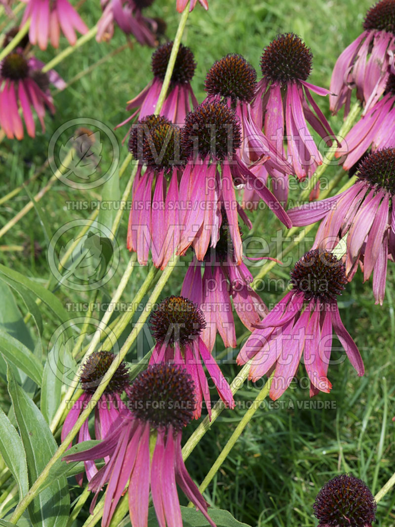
0.07 meters: is the dark seed cone at [163, 396] wider than that? No.
What size is the pink coneflower at [207, 181] along its longest edge in metres? Number only. 0.091
Find the distance between the pink coneflower at [207, 181] and the camera. Report lengths in metres. Number only. 0.512
Please determine how far apart the dark seed cone at [163, 396] and the pink coneflower at [207, 181] are. Report lengths in metres. Number only. 0.131
